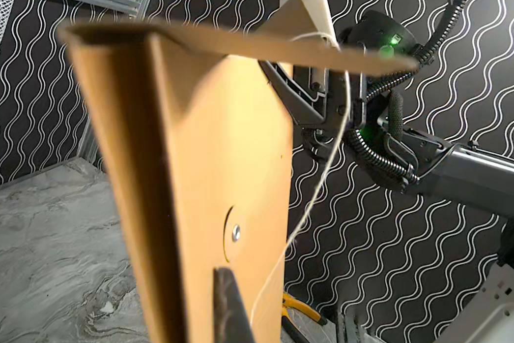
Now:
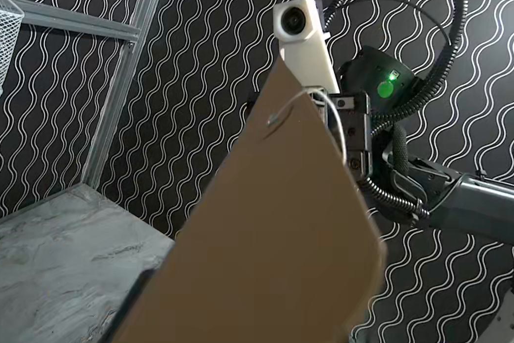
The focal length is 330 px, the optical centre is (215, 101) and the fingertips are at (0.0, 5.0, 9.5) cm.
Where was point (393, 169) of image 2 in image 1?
[387, 132]
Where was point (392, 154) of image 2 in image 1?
[387, 119]
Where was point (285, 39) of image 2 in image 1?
out of view
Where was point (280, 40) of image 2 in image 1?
out of view
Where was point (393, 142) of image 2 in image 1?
[389, 108]
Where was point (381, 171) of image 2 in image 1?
[374, 134]
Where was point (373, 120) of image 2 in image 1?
[370, 83]
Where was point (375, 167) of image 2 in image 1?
[369, 128]
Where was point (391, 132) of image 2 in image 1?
[388, 98]
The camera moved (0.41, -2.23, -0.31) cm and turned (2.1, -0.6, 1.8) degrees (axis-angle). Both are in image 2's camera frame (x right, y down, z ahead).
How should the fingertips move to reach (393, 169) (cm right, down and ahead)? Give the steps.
Match in image 1: (387, 132)
Lens distortion: small, but non-square pixels can throw off triangulation
Depth ≈ 27.7 cm
Right of the camera ≈ 14.9 cm
Down from the camera ≈ 5.3 cm
Offset = (right, down, depth) − fingertips = (14.9, 5.3, 27.7) − (0.0, 5.0, 9.5) = (14.9, 0.3, 18.2) cm
Would the fingertips close on that exact spot? no
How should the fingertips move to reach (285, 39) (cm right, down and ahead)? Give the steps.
Match in image 1: out of view, so can't triangulate
Depth ≈ 29.6 cm
Right of the camera ≈ 6.3 cm
Down from the camera ≈ -5.2 cm
Offset = (right, down, depth) − fingertips = (6.3, -5.2, 29.6) − (0.0, 5.0, 9.5) = (6.3, -10.2, 20.1) cm
Would the fingertips close on that exact spot? no
